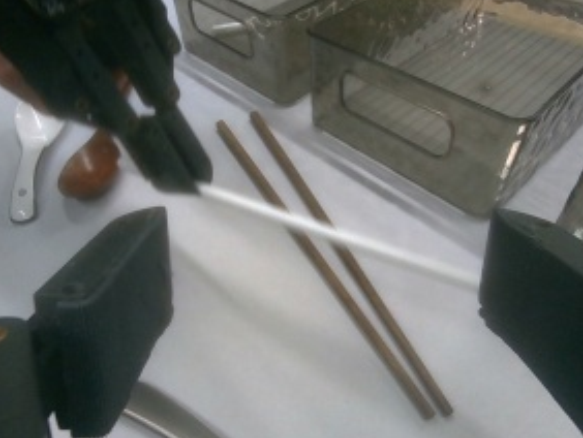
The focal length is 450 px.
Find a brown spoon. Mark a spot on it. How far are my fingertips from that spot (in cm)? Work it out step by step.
Where the fingertips would meet: at (320, 229), depth ≈ 11.2 cm
Brown spoon: at (89, 174), depth ≈ 30.2 cm
Ahead = object depth - fingertip depth = 30.2 - 11.2 = 19.0 cm
Right of the fingertips ≈ -14.0 cm
Down from the fingertips ≈ -2.6 cm
Total distance = √(ahead² + right² + down²) = √(19.0² + (-14.0)² + (-2.6)²) = 23.7 cm
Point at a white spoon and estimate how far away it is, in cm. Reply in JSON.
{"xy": [40, 127], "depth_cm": 35.6}
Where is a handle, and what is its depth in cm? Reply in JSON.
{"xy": [25, 178], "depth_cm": 31.9}
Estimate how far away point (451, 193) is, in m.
0.275
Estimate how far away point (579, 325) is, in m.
0.071
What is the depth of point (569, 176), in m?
0.294
